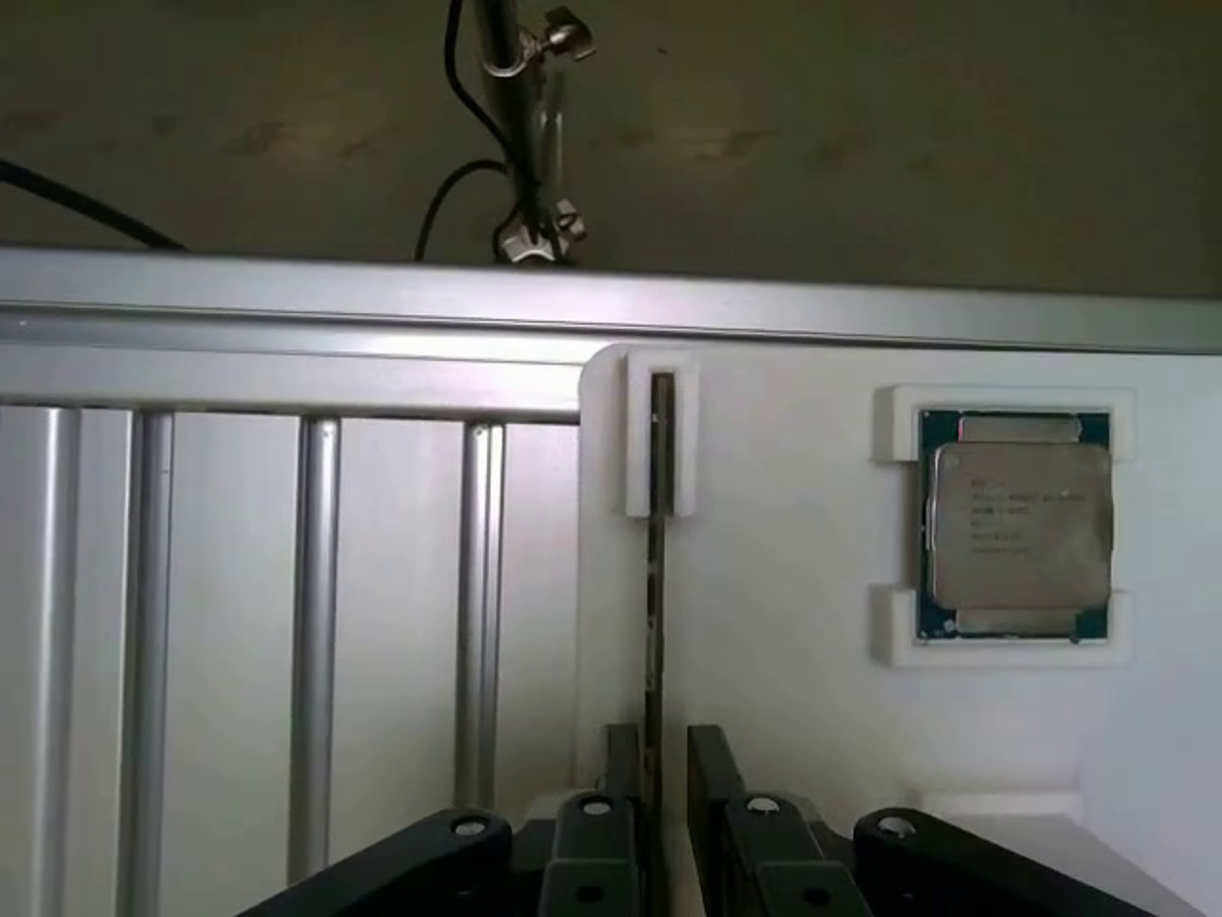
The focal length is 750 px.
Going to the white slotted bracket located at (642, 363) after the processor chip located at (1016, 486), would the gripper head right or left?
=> Left.
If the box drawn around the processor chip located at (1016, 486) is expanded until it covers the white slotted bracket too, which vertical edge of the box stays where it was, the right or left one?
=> Right.
